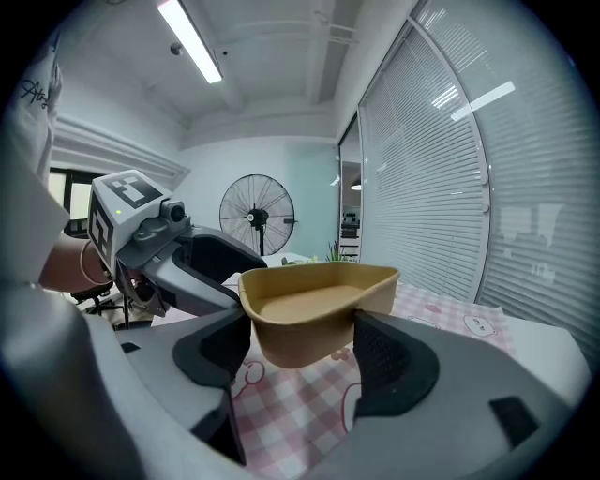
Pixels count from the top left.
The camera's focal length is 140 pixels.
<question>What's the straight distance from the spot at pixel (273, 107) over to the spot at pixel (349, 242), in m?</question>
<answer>2.96</answer>
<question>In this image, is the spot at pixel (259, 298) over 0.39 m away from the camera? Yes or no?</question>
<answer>no</answer>
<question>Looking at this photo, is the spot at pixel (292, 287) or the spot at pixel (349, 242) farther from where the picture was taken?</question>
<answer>spot at pixel (349, 242)</answer>
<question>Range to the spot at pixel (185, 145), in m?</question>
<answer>2.11</answer>
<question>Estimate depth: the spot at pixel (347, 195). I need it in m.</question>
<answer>2.37</answer>
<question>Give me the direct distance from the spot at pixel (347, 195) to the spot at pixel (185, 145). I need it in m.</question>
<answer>3.39</answer>
